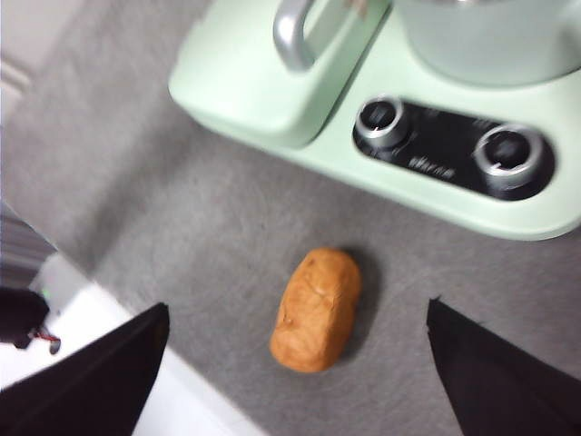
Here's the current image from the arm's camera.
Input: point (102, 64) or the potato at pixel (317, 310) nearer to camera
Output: potato at pixel (317, 310)
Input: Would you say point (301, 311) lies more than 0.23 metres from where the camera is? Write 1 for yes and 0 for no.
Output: 1
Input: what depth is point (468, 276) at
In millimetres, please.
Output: 291
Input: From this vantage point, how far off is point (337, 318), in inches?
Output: 11.3
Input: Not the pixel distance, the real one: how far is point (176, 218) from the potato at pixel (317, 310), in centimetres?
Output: 22.1
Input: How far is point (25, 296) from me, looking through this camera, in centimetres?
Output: 49.0
